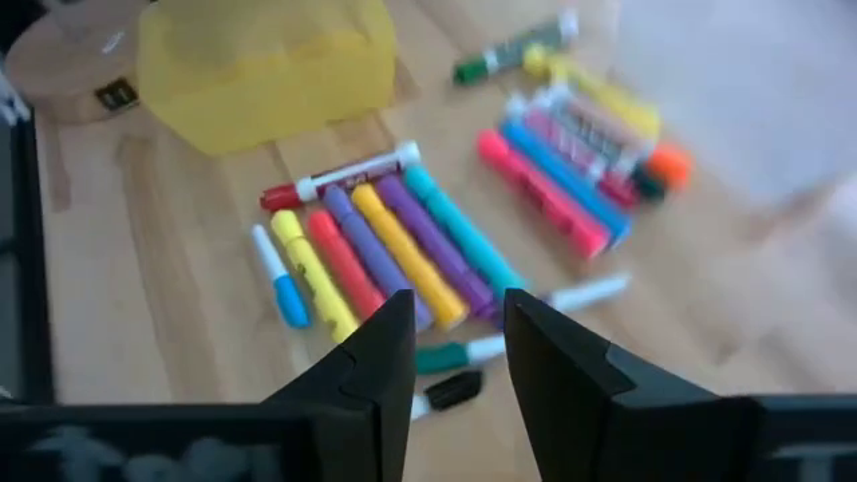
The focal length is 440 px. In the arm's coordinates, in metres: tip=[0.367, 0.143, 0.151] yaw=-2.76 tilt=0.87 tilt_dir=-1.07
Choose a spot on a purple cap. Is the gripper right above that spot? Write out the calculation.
Purple cap: pixel (384, 272)
Where the gripper would land: (485, 409)
Gap right in the image ≈ -0.058 m
Gap up in the image ≈ 0.080 m
Image right, in the arm's axes = (cos(yaw), sin(yaw)) = (cos(-2.76), sin(-2.76)) = (-0.928, -0.372)
Image up, in the arm's axes = (-sin(yaw), cos(yaw)) = (0.372, -0.928)
Move = gap right × image right + gap up × image up = -0.058 × (-0.928, -0.372) + 0.080 × (0.372, -0.928) = (0.084, -0.053) m
Target = tip + move = (0.367, 0.143) + (0.084, -0.053) = (0.451, 0.090) m
Length of the move = √(0.084² + (-0.053)²) = 0.099 m
Lined up (within 0.02 m)? 0.099 ≥ 0.02, so no
